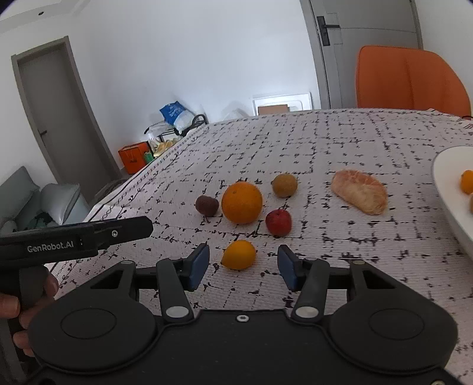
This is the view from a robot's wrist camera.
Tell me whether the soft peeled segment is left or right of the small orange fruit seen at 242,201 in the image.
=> Right
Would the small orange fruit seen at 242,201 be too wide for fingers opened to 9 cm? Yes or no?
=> No
